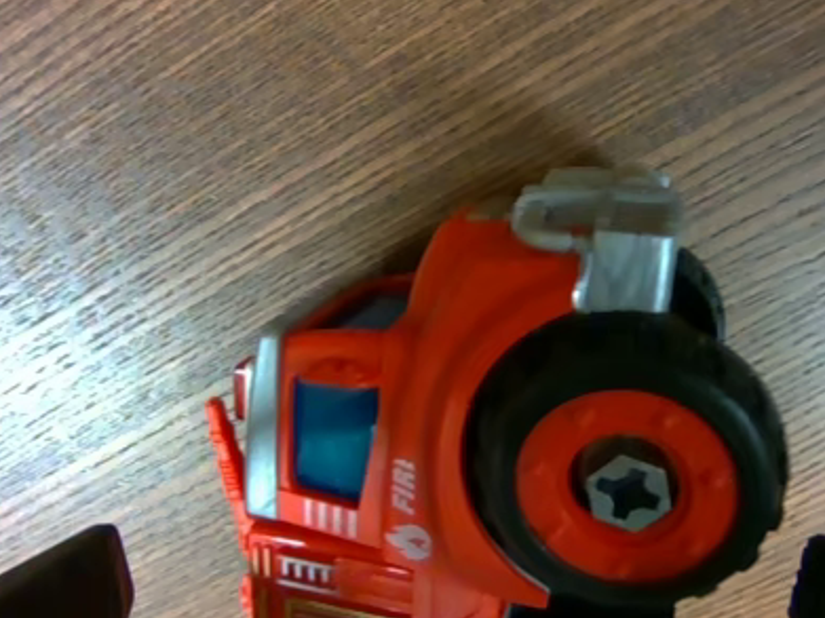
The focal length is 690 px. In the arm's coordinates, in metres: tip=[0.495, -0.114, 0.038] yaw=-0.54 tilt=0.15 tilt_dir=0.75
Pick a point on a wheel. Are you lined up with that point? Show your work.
Wheel: pixel (627, 486)
Where the gripper would land: (471, 561)
Error right in the image ≈ 0.015 m
Error up in the image ≈ 0.023 m
Image right, in the arm's axes = (cos(yaw), sin(yaw)) = (cos(-0.54), sin(-0.54)) = (0.858, -0.514)
Image up, in the arm's axes = (-sin(yaw), cos(yaw)) = (0.514, 0.858)
Move = error right * image right + error up * image up = 0.015 * (0.858, -0.514) + 0.023 * (0.514, 0.858) = (0.025, 0.012) m
Target = tip + move = (0.495, -0.114) + (0.025, 0.012) = (0.520, -0.102) m
Distance to move = sqrt(0.025^2 + 0.012^2) = 0.028 m
Lined up (within 0.02 m)? 0.028 >= 0.02, so no
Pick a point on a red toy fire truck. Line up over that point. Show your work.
Red toy fire truck: pixel (482, 458)
Where the gripper would land: (471, 561)
Error right in the image ≈ 0.001 m
Error up in the image ≈ 0.022 m
Image right, in the arm's axes = (cos(yaw), sin(yaw)) = (cos(-0.54), sin(-0.54)) = (0.858, -0.514)
Image up, in the arm's axes = (-sin(yaw), cos(yaw)) = (0.514, 0.858)
Move = error right * image right + error up * image up = 0.001 * (0.858, -0.514) + 0.022 * (0.514, 0.858) = (0.012, 0.018) m
Target = tip + move = (0.495, -0.114) + (0.012, 0.018) = (0.507, -0.096) m
Distance to move = sqrt(0.012^2 + 0.018^2) = 0.022 m
Lined up to begin with (within 0.02 m)? 0.022 >= 0.02, so no
